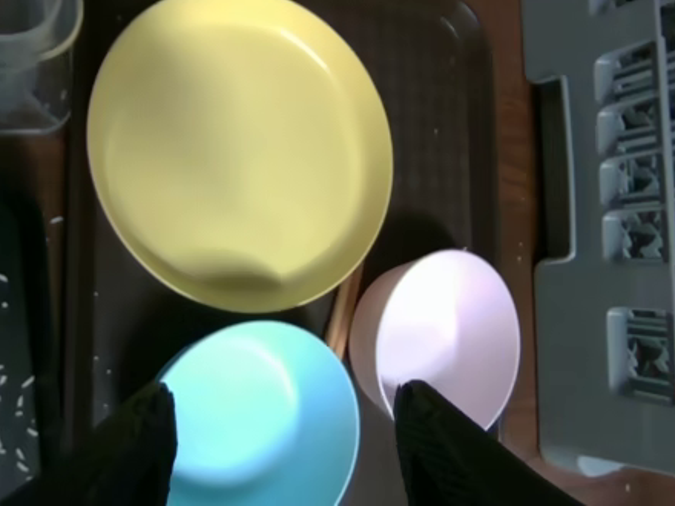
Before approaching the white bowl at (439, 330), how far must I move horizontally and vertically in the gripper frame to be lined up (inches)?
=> 4.5 inches right / 5.9 inches down.
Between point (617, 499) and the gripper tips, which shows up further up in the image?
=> The gripper tips.
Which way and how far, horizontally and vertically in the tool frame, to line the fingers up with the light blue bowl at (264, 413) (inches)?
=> 0.4 inches left / 6.1 inches down.
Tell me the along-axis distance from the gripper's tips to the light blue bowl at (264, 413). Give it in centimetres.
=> 14.6 centimetres.
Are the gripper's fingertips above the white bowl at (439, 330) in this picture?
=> No.
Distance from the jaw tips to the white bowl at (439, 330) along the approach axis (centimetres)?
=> 22.0 centimetres.
